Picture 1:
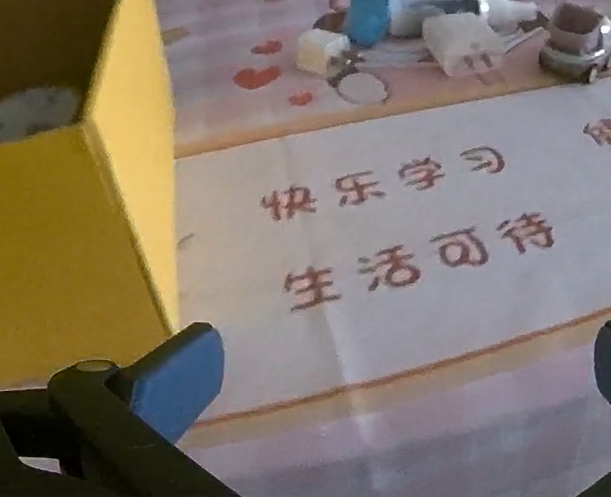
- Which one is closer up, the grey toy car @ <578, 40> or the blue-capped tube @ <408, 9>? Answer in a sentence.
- That would be the grey toy car.
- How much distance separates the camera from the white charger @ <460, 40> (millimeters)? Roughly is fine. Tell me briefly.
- Close to 406 mm.
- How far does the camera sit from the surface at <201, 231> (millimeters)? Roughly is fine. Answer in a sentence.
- Its depth is about 327 mm.
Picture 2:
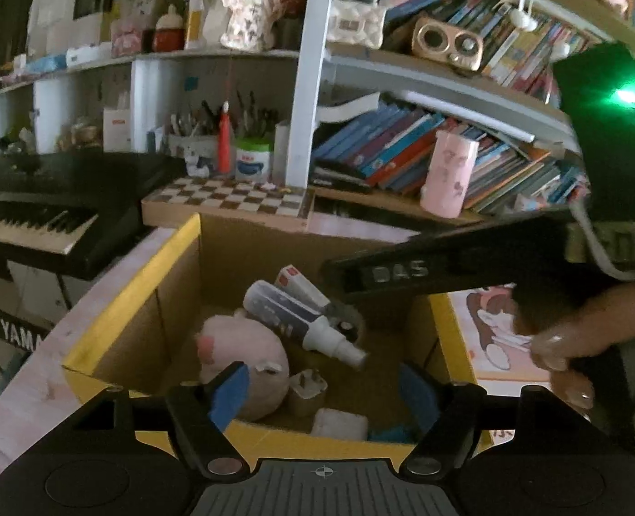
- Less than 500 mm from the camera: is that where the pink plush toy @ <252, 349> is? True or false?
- True
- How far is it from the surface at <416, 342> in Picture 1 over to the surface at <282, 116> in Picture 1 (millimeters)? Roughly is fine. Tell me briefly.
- ~194 mm
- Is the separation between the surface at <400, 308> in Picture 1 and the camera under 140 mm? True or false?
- False
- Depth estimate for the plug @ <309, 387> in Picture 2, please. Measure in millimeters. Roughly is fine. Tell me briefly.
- About 261 mm from the camera.
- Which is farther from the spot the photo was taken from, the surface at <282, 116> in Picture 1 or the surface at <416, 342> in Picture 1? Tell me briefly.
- Probably the surface at <282, 116> in Picture 1.
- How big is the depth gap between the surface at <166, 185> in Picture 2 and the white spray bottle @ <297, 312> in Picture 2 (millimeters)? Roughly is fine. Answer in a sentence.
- Depth difference is 308 mm.
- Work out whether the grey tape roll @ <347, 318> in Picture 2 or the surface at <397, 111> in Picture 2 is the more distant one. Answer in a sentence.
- I'd go with the surface at <397, 111> in Picture 2.
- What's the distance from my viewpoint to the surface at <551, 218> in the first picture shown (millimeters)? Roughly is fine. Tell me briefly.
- Roughly 305 mm.
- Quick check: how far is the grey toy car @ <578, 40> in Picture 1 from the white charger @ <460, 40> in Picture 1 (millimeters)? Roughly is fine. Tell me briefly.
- Roughly 80 mm in a straight line.
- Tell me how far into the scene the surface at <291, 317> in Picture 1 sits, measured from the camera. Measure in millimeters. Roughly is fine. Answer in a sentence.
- The camera is 279 mm from the surface at <291, 317> in Picture 1.
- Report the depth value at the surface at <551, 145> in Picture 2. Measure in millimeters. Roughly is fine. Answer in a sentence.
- That's 644 mm.
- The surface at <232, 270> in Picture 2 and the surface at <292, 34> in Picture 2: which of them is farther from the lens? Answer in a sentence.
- My answer is the surface at <292, 34> in Picture 2.
